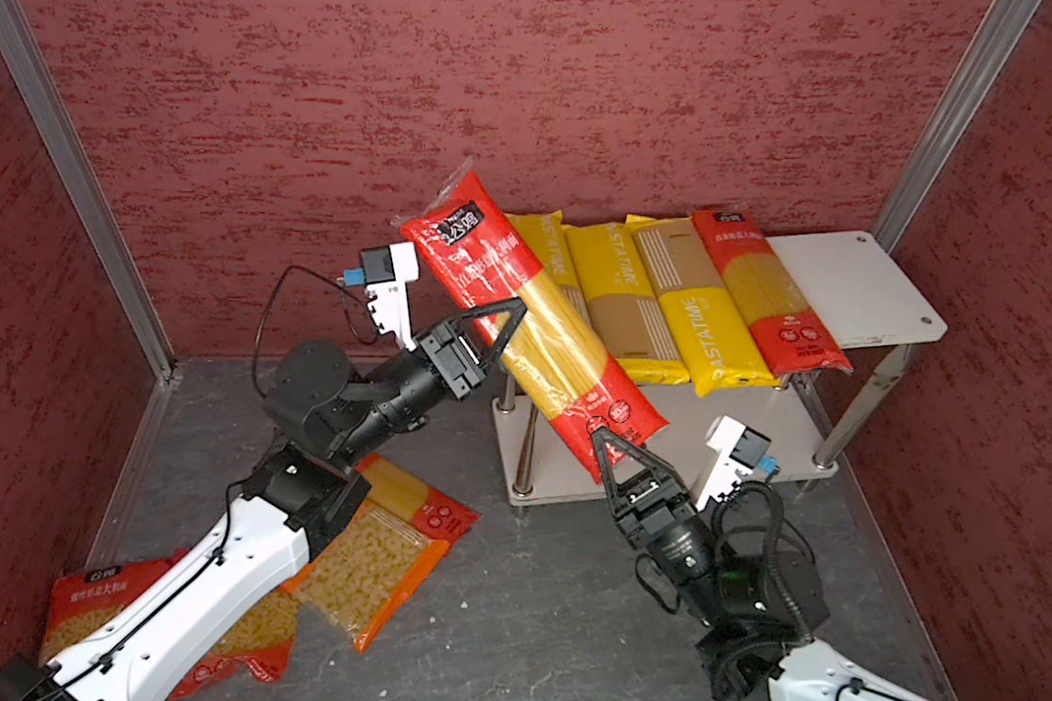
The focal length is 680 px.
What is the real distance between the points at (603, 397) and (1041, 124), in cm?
65.1
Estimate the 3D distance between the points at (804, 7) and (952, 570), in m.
0.752
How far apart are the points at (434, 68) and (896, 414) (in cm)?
84.9
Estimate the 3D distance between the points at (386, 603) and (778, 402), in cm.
72.4
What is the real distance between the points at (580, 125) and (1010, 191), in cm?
53.3
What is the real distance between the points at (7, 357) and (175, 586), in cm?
55.5
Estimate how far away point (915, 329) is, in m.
0.801
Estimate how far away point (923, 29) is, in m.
0.837
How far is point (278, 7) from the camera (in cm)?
80.2
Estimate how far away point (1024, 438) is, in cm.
80.6
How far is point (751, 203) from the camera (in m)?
1.004
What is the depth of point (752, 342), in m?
0.756
